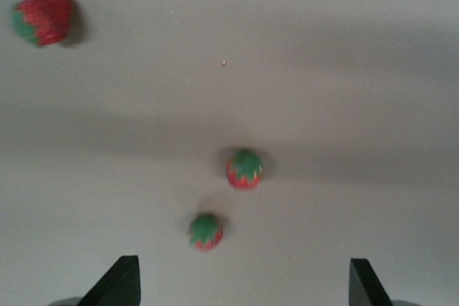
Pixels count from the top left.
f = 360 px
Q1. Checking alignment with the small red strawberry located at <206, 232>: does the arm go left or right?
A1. In the photo, the small red strawberry located at <206, 232> is found to the left of the gripper.

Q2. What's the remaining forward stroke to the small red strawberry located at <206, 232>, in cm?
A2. Looking down the gripper's axis, the fingertips are behind the small red strawberry located at <206, 232> by 14.9 centimetres.

